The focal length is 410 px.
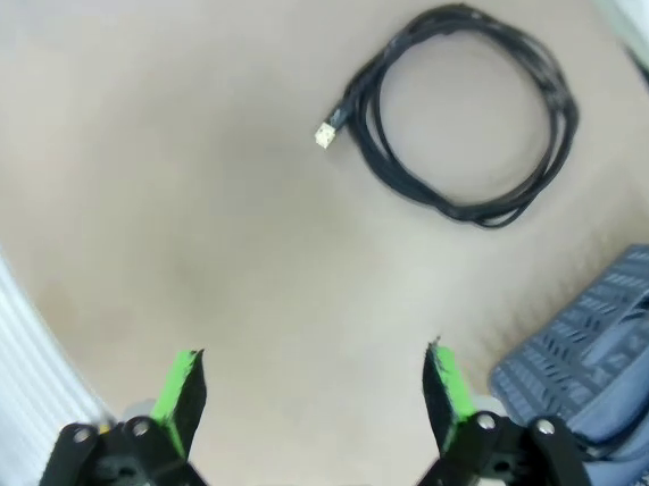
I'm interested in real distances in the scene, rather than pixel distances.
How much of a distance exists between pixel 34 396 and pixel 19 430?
9.7 cm

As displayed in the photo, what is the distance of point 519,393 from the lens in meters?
0.258

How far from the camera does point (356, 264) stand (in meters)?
0.310

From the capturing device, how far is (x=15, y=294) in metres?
0.470

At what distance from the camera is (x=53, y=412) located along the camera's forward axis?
1.602ft

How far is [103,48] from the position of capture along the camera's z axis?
293 mm

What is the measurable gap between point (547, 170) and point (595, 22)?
0.169 meters

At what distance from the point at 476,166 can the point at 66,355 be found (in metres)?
0.397

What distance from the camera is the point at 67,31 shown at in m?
0.291

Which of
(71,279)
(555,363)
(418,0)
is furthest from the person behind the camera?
(71,279)

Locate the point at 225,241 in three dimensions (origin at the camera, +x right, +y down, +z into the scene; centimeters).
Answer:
(-7.6, -0.1, 31.0)

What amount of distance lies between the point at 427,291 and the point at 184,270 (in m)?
0.191

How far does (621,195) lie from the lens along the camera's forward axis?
11.79 inches

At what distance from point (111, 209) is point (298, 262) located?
0.161 m

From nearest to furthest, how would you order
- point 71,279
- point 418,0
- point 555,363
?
point 555,363 → point 418,0 → point 71,279

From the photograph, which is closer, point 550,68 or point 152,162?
point 550,68

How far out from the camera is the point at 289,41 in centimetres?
29.3

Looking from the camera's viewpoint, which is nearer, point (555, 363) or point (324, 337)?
point (555, 363)

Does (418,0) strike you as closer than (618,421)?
Yes

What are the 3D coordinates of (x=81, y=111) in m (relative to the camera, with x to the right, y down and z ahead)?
(-0.209, -0.114, 0.300)

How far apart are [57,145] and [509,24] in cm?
40.3

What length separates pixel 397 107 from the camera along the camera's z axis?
0.974ft

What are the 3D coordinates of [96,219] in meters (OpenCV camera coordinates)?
(-0.192, -0.020, 0.310)
